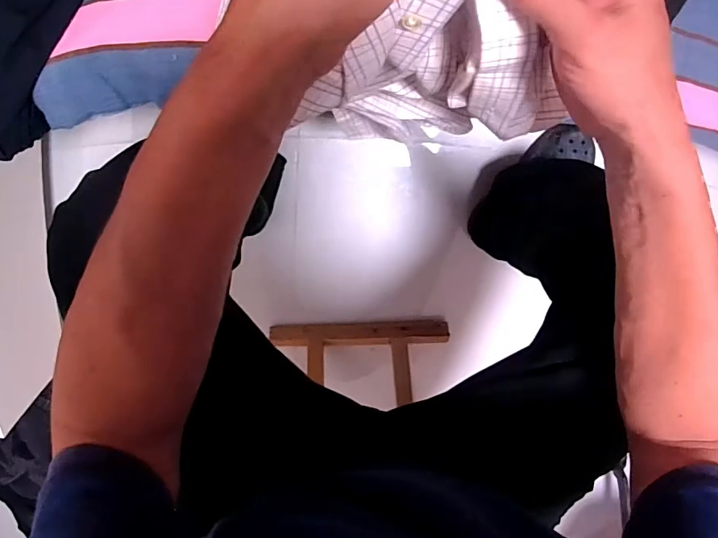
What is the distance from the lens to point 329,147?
2.513 ft

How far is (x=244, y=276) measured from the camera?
32.83 inches

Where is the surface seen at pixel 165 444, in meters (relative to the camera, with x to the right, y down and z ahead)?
(-0.113, 0.098, 0.257)

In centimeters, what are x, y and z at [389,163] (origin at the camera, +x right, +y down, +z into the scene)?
(4.6, -17.0, 78.1)

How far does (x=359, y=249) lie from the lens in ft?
2.715

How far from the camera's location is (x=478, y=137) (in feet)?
2.481

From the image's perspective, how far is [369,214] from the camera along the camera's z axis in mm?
808

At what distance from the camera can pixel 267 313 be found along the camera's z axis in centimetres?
85.2

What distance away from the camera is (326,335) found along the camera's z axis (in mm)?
833

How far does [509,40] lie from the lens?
0.221 meters

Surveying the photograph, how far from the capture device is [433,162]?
78.0 cm
